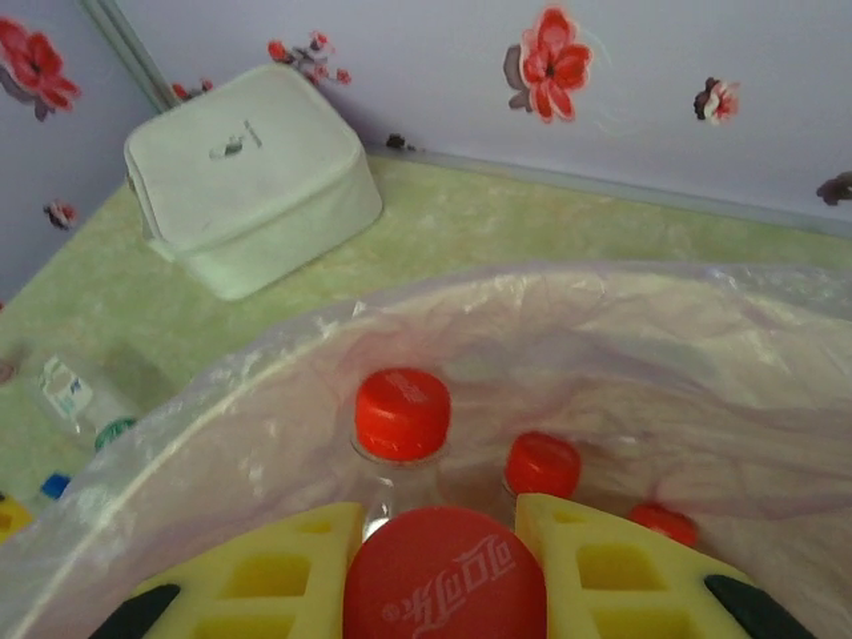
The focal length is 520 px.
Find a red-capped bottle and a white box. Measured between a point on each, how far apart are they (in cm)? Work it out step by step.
Red-capped bottle: at (404, 406), depth ≈ 15.7 cm
White box: at (253, 180), depth ≈ 52.8 cm
Gap across the image ≈ 24.1 cm
Depth gap = 52.8 - 15.7 = 37.1 cm
Distance = √(gap across the image² + depth gap²) = √(24.1² + 37.1²) = 44.2 cm
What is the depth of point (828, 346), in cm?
12.5
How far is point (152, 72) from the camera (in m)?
0.760
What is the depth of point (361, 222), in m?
0.577
